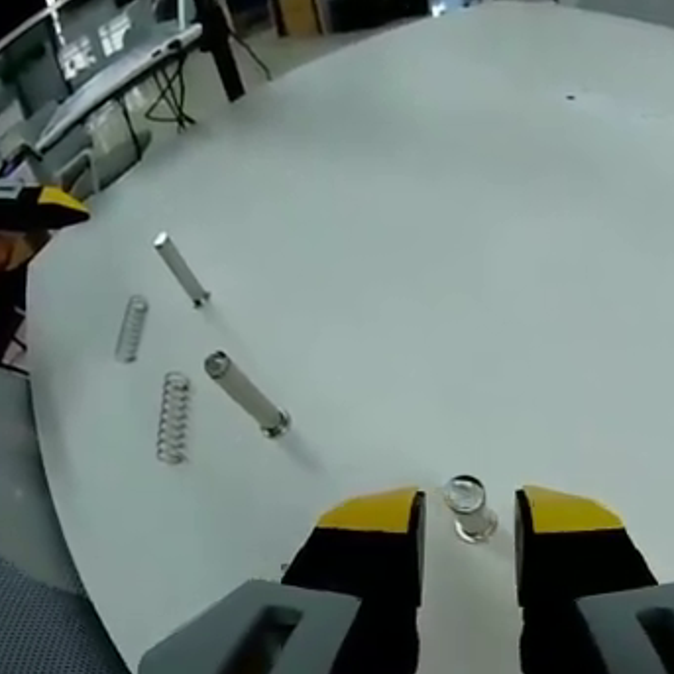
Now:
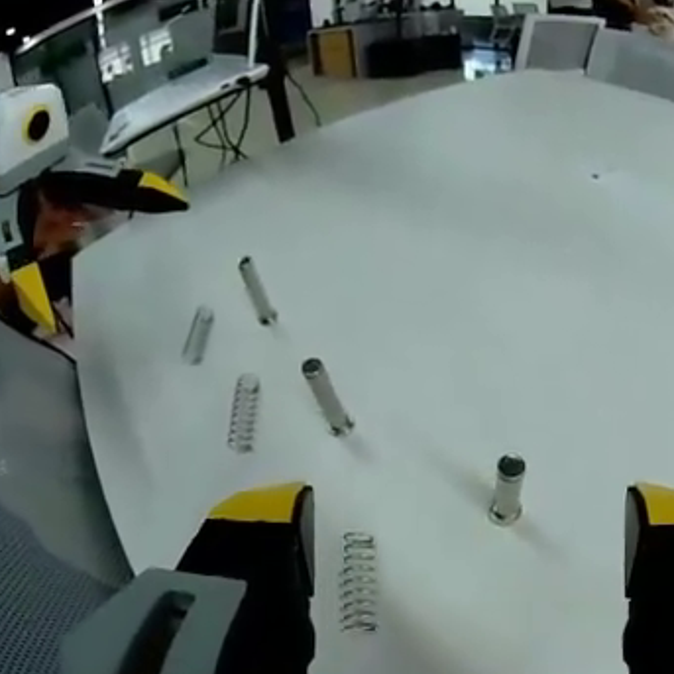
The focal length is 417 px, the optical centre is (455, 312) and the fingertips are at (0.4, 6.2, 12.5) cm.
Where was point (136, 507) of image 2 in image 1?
[80, 532]
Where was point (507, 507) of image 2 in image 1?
[477, 524]
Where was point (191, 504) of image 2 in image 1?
[129, 526]
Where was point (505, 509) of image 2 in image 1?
[475, 527]
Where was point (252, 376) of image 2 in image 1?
[181, 372]
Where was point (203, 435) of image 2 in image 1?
[136, 443]
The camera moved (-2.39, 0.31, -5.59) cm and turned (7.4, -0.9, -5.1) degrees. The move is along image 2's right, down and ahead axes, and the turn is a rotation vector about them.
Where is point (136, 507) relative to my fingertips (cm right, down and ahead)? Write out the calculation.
In image 1: (80, 532)
Lens distortion: too large to triangulate
Estimated depth ≈ 18.7 cm
Right of the camera ≈ -20.6 cm
Down from the camera ≈ 12.6 cm
From the fingertips = (right, down, depth) - fingertips = (-20.6, 12.6, 18.7) - (0.4, 6.2, 12.5) = (-21.0, 6.4, 6.2) cm
Is that point where the fingertips would close? no
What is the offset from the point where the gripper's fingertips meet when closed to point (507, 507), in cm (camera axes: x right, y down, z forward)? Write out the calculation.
In image 1: (477, 524)
Lens distortion: significant, but it mostly cancels in the depth
Without the rotation = (477, 524) rotated by (-7.4, 0.9, 5.1) degrees = (463, 599)
Parallax in y = 599 - 507 = 92 px
Pixels from centre = 599 - 312 = 287 px
Depth = (focal length × move down - pixels from centre × move ahead) / parallax = (417 × 0.31 - 287 × (-5.59)) / 92 = (129.27 - (-1604.33)) / 92 = 1733.6 / 92 = 18.8 cm
Right of the camera ≈ 2.6 cm
Down from the camera ≈ 9.6 cm
From the fingertips = (right, down, depth) - fingertips = (2.6, 9.6, 18.8) - (0.4, 6.2, 12.5) = (2.2, 3.4, 6.3) cm
Is that point where the fingertips would close? no
